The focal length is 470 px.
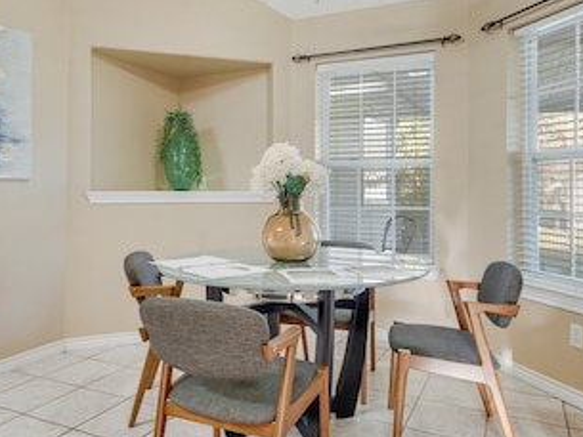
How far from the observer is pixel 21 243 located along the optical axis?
2931 millimetres

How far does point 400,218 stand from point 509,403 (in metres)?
1.45

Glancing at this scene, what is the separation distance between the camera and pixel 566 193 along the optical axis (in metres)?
2.64

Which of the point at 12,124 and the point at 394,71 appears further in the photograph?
the point at 394,71

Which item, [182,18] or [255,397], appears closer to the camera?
[255,397]

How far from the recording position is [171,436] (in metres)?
2.20

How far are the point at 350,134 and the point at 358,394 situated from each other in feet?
6.55

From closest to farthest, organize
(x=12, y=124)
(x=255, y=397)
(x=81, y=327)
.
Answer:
1. (x=255, y=397)
2. (x=12, y=124)
3. (x=81, y=327)

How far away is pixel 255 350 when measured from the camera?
1359 mm

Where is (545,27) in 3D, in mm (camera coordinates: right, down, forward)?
(1470, -1115, 2655)

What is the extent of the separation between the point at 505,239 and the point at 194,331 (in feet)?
7.34

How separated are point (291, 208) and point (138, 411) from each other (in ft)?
4.03

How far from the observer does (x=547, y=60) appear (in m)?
2.71

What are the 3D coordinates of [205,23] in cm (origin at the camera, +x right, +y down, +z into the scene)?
(-65, -148, 342)

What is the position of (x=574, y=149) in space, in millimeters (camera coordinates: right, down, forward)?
(1549, -387, 2560)

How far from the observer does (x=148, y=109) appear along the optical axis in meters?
3.88

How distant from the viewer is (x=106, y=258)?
3.30 m

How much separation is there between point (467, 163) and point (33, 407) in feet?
9.72

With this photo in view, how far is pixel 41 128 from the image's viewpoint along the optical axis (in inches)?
117

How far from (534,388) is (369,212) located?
158 cm

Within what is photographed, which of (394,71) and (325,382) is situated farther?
(394,71)

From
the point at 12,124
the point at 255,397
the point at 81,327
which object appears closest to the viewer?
the point at 255,397

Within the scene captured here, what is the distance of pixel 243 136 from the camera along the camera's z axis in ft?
12.8
